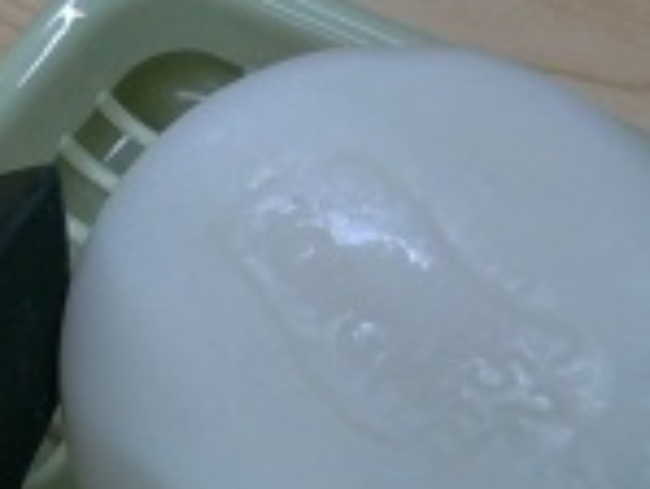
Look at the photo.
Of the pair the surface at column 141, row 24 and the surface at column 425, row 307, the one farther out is the surface at column 141, row 24.
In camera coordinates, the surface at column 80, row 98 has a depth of thirteen centimetres.
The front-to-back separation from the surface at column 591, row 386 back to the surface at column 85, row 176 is seven centimetres.
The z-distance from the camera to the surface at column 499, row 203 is eight centimetres.
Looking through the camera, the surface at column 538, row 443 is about seven centimetres away.
